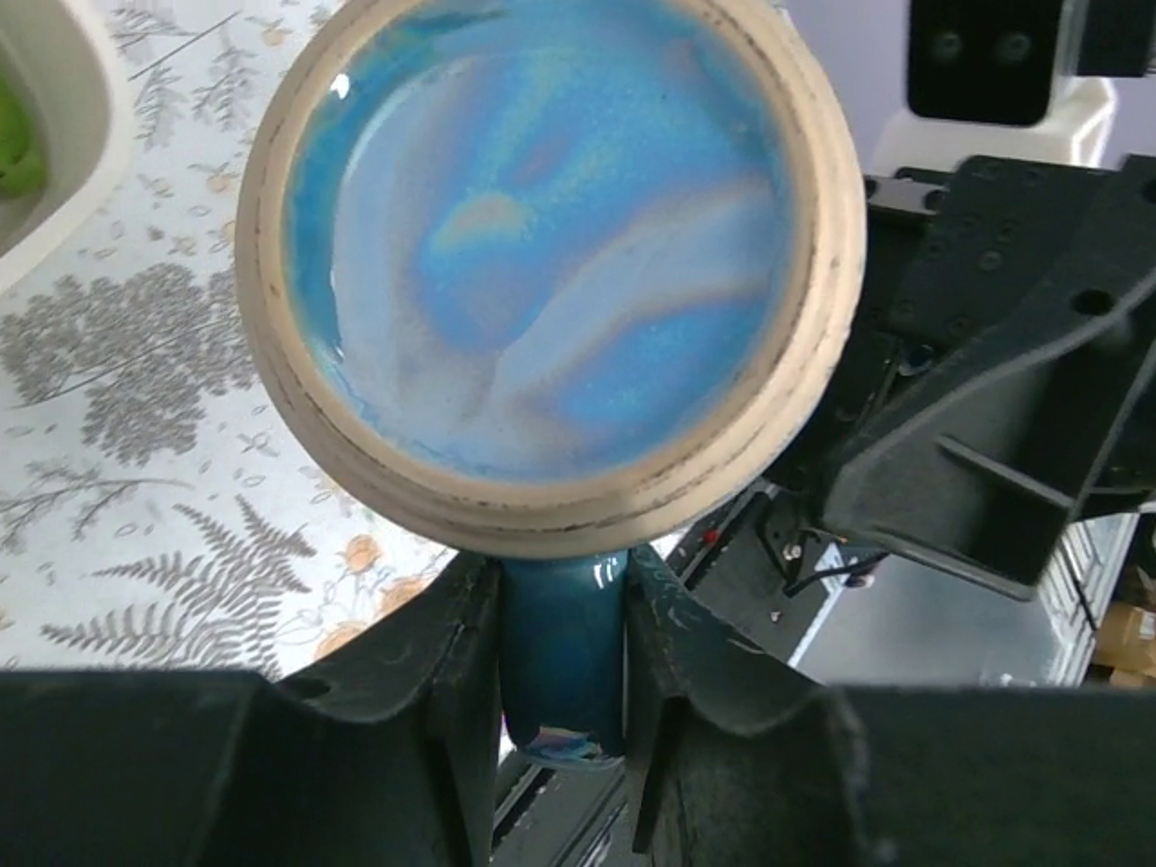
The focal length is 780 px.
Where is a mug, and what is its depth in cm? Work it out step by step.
Location: (553, 203)
Edges: (266, 383), (824, 383)
Apparent span = 824 - 266 = 558 px
Actual span: about 6.9 cm
Distance = focal length * actual span / apparent span = 780 * 6.9 / 558 = 9.6 cm
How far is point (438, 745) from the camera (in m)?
0.072
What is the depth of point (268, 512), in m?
0.387
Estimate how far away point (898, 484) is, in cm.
14.3
